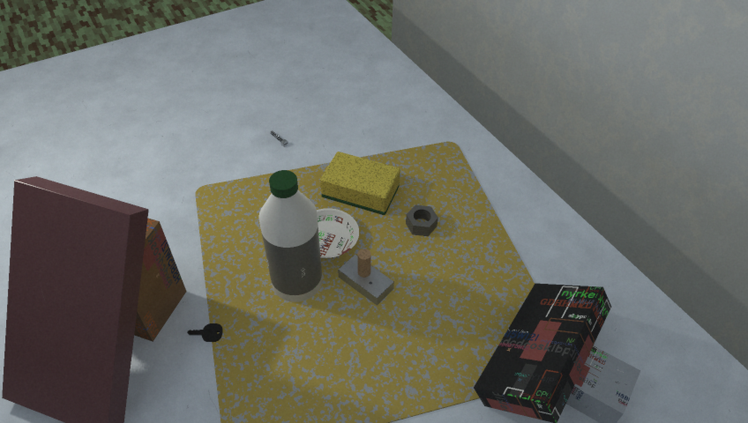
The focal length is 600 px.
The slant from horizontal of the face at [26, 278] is 55°.
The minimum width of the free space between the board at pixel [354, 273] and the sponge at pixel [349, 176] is 9.1 centimetres.
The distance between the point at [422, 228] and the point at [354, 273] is 12.0 centimetres.
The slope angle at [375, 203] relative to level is 90°.
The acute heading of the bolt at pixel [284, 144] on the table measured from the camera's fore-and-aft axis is 43°.
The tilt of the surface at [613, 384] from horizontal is 0°.
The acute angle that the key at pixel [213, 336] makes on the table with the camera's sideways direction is 1°.
